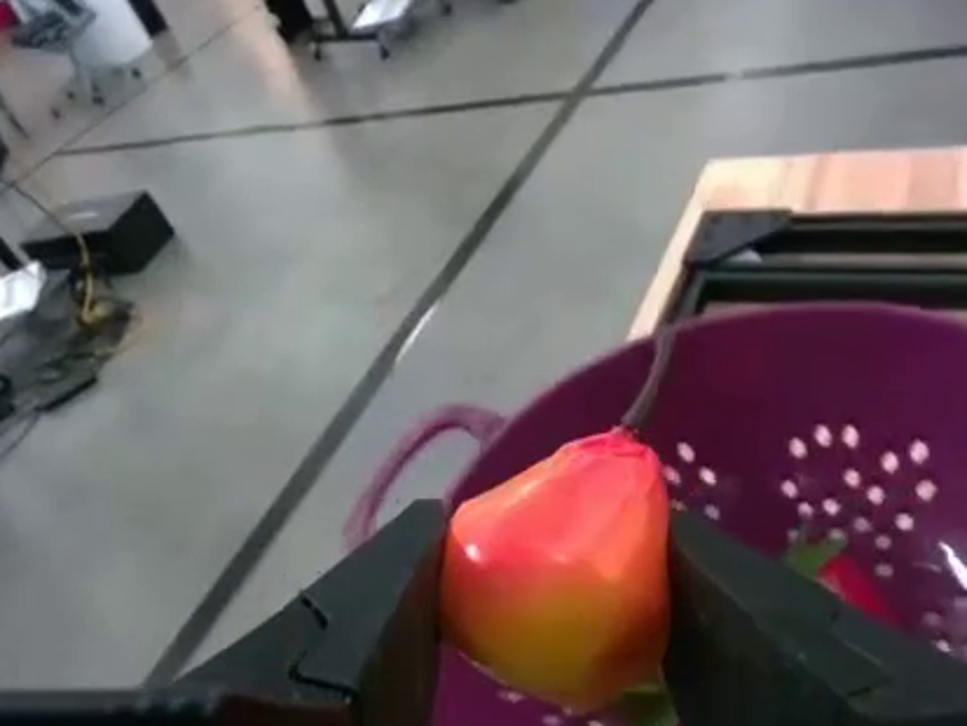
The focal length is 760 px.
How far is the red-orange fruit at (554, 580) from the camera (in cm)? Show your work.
Physical span ≈ 3.1 cm
Endpoints: (554, 453), (554, 701)
Span in the image = 701 − 453 = 248 px
Distance from the camera = focal length × physical span / span in the image = 760 × 3.1 / 248 = 9.5 cm
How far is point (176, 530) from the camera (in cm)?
181.7
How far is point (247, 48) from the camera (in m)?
4.663
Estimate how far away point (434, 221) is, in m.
2.460
